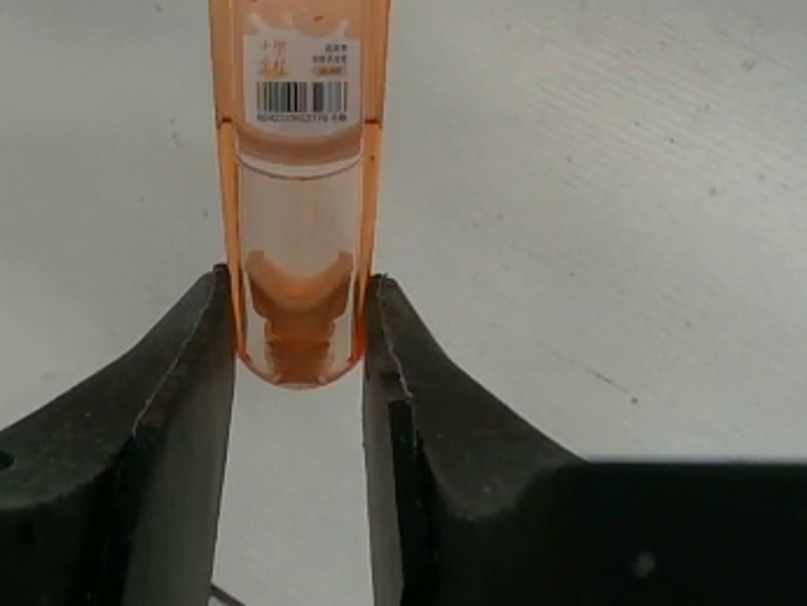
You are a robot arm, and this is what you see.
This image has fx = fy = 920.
My fingers vs the barcode label at (279, 97): how far apart, left to right?
=> 0.002 m left
For this image, determine the depth of the barcode label at (279, 97).
[A] 0.389 m [B] 0.129 m [C] 0.224 m
=> B
